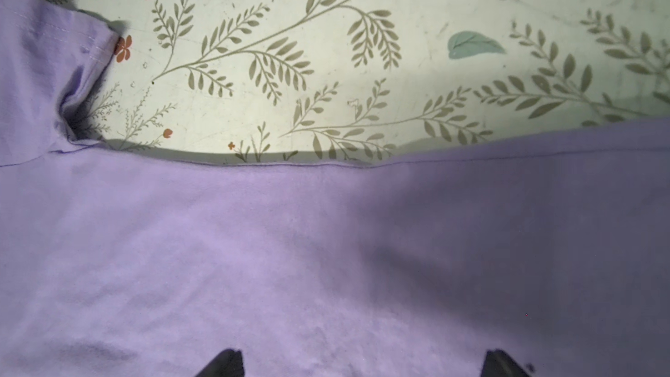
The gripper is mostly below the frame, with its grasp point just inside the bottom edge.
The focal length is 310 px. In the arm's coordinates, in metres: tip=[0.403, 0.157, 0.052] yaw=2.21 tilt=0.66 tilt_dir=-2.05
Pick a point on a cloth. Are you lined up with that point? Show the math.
Cloth: at (613, 253)
Where the gripper would land if it went straight down: (389, 327)
Gap right in the picture ≈ 0.082 m
Gap up in the picture ≈ 0.032 m
Picture right, in the arm's axes = (cos(yaw), sin(yaw)) = (cos(2.21), sin(2.21)) = (-0.597, 0.803)
Picture up, in the arm's axes = (-sin(yaw), cos(yaw)) = (-0.803, -0.597)
Move = gap right × picture right + gap up × picture up = 0.082 × (-0.597, 0.803) + 0.032 × (-0.803, -0.597) = (-0.075, 0.047) m
New position = tip + move = (0.403, 0.157) + (-0.075, 0.047) = (0.328, 0.204) m
Distance to move = √((-0.075)² + 0.047²) = 0.089 m
Lined up (within 0.02 m)? 0.089 ≥ 0.02, so no
